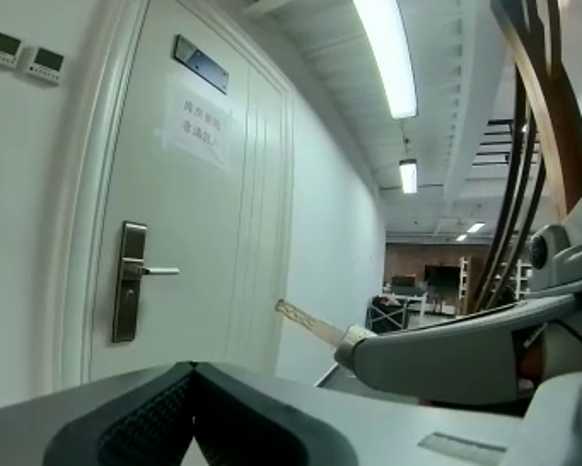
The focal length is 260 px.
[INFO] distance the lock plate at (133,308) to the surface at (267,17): 164.5 cm
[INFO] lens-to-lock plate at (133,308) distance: 56.6 cm
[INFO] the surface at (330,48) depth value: 163.0 cm
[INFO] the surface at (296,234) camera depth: 146.6 cm
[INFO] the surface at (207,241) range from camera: 82.6 cm
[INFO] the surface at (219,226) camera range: 88.0 cm
